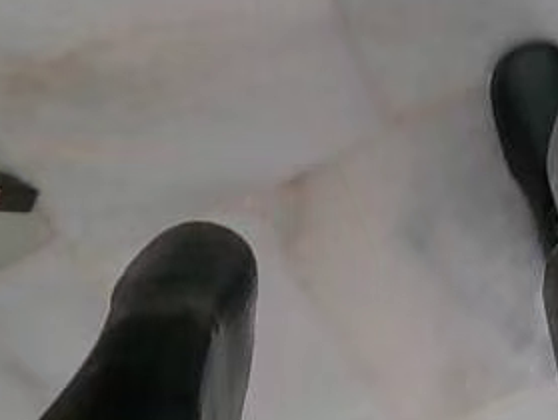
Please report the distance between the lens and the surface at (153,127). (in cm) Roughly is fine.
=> 61 cm
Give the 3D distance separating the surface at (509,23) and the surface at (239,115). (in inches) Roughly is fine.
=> 8 in
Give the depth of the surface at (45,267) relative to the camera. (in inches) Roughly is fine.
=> 26 in
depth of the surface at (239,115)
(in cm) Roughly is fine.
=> 60 cm
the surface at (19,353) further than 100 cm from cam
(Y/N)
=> N
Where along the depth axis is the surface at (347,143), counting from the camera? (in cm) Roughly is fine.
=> 60 cm
